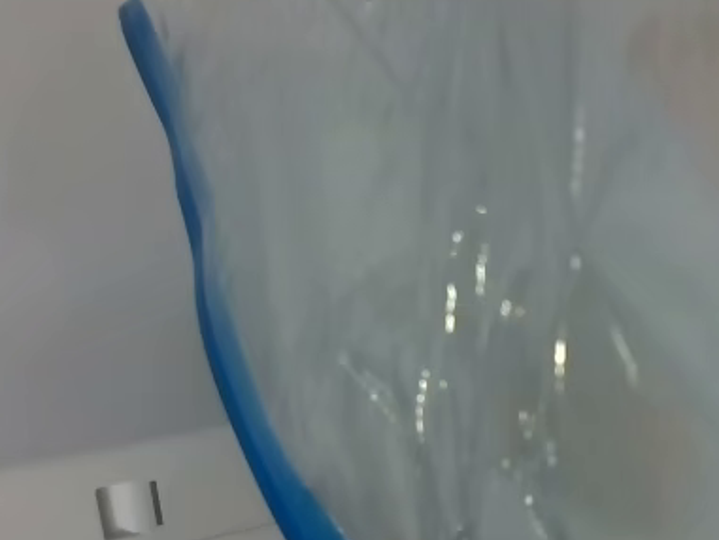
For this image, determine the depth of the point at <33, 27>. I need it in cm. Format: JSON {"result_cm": 64.0}
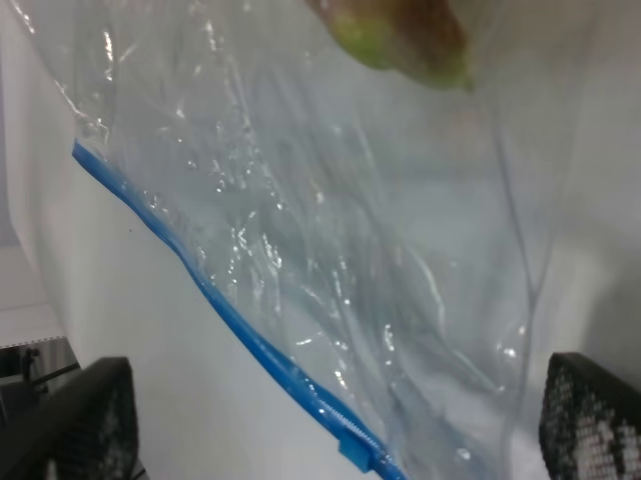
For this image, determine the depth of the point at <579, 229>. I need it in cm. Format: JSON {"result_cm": 12.6}
